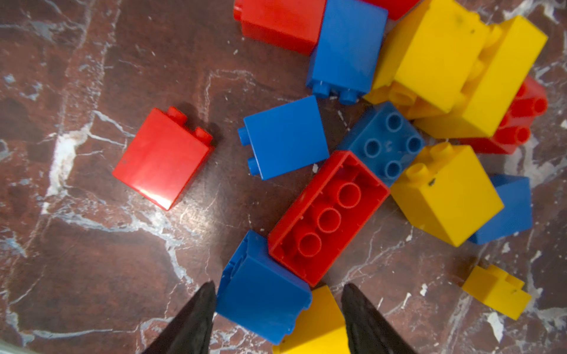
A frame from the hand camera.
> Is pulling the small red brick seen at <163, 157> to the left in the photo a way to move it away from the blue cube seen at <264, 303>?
yes
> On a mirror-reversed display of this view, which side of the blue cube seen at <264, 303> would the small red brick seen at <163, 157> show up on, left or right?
right
